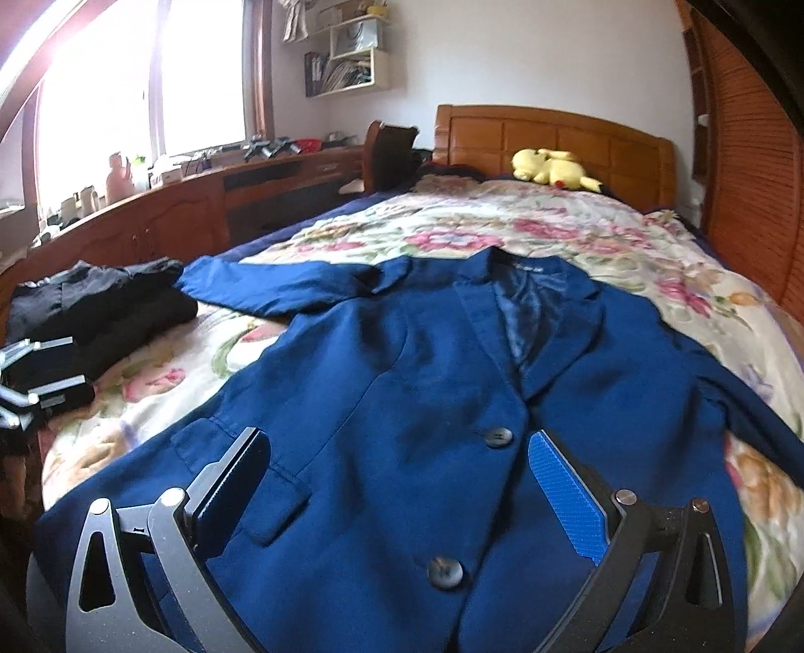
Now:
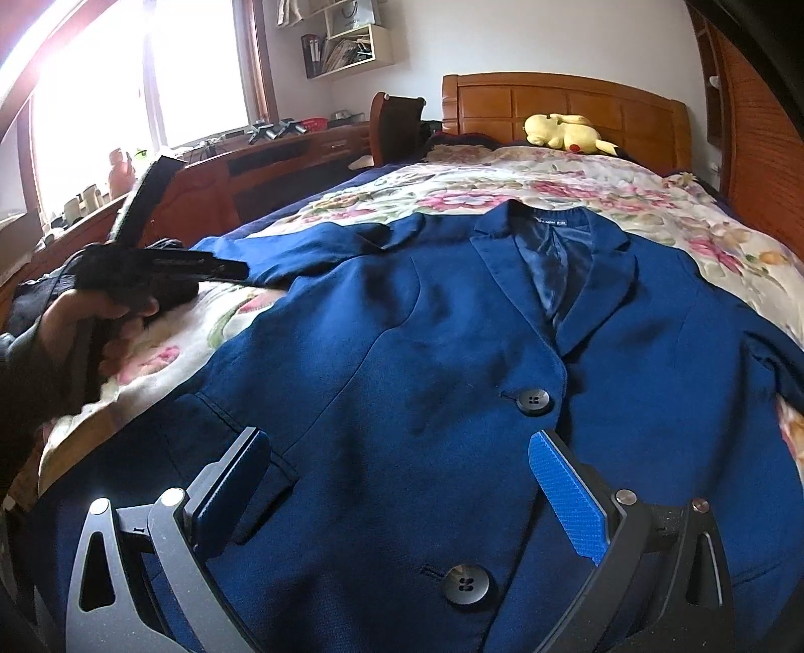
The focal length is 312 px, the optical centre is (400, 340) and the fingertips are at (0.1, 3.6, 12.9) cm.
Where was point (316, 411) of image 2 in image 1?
[322, 440]
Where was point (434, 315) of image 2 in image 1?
[419, 359]
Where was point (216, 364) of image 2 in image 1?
[228, 393]
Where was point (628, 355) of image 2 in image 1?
[586, 398]
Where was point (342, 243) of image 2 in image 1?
[339, 284]
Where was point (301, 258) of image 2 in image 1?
[300, 295]
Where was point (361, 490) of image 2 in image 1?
[362, 504]
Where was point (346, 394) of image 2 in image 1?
[347, 427]
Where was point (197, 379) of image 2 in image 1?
[210, 405]
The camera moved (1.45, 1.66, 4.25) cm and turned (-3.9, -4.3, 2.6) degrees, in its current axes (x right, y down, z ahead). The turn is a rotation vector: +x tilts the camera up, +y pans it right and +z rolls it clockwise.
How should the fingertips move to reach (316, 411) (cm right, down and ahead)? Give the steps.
In image 1: (322, 440)
Lens distortion: small
Without the rotation = (322, 440) rotated by (3.9, 4.3, -2.6) degrees = (352, 419)
Disparity in x = 352 - 316 = 36 px
Pixels from centre = 352 - 400 = -48 px
Depth = (focal length · move right - pixels from centre · move ahead) / disparity = (312 · 1.45 - (-48) · 4.25) / 36 = (452.4 - (-204)) / 36 = 656.4 / 36 = 18.2 cm
Right of the camera ≈ -5.1 cm
Down from the camera ≈ 4.3 cm
Offset = (right, down, depth) - fingertips = (-5.1, 4.3, 18.2) - (0.1, 3.6, 12.9) = (-5.2, 0.7, 5.3) cm
Between the fingers? no
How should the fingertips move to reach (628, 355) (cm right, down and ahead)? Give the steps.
In image 1: (586, 398)
Lens distortion: too large to triangulate
Depth ≈ 18.2 cm
Right of the camera ≈ 16.6 cm
Down from the camera ≈ 1.1 cm
Offset = (right, down, depth) - fingertips = (16.6, 1.1, 18.2) - (0.1, 3.6, 12.9) = (16.5, -2.5, 5.3) cm
Between the fingers? no
